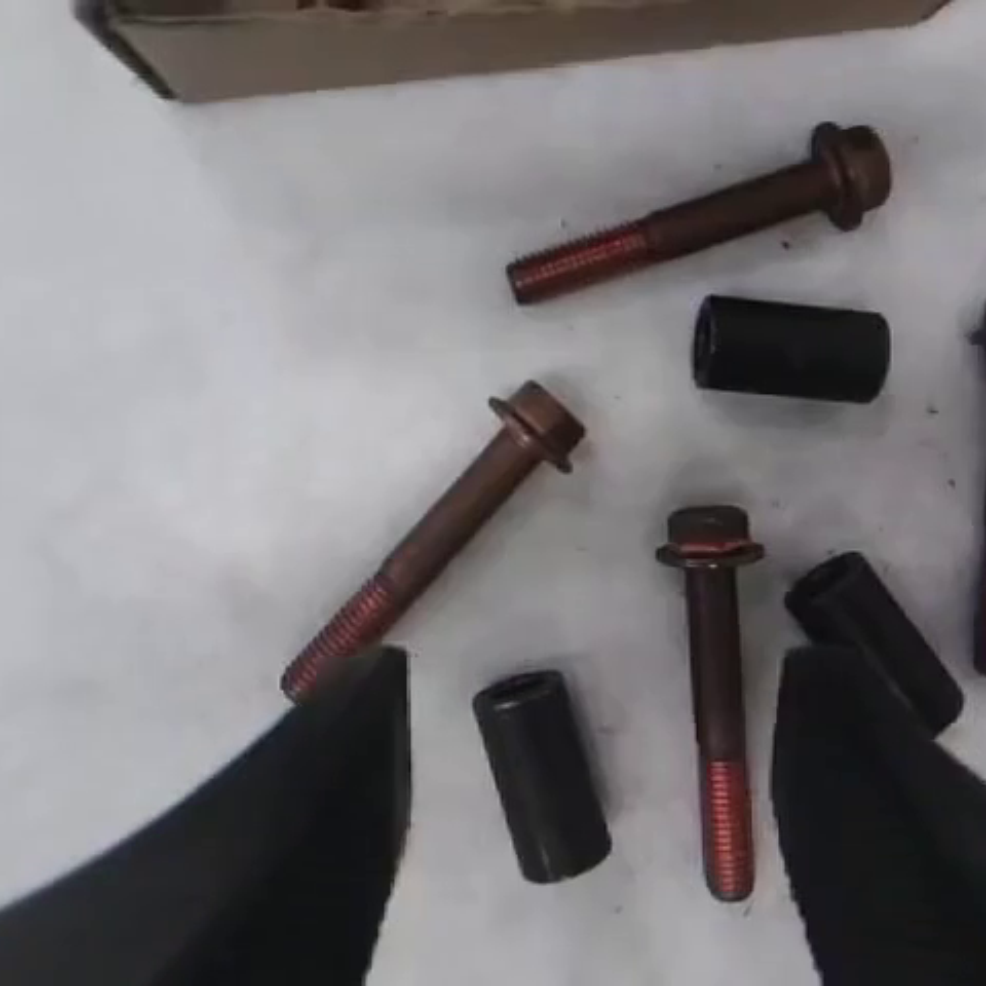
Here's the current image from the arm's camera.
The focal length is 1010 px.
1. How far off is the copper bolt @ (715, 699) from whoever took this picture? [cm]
19.1 centimetres
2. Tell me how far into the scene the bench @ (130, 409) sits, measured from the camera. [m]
0.191 metres
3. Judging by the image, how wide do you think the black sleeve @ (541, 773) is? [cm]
1.8 centimetres
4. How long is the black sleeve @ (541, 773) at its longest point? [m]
0.037 metres
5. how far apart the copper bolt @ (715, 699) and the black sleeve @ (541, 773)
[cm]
3.5 centimetres
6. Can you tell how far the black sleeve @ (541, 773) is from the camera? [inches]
7.2 inches
